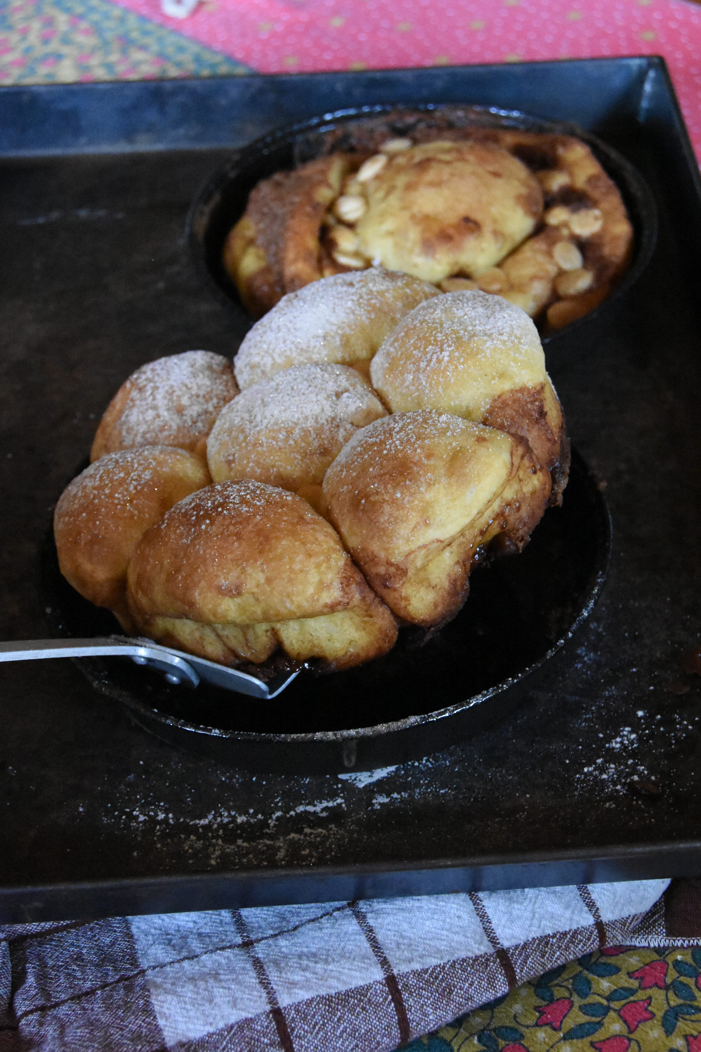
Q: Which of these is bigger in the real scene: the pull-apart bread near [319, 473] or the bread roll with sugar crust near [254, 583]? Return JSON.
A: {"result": "pull-apart bread"}
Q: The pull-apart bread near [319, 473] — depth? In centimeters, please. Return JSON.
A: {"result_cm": 48.3}
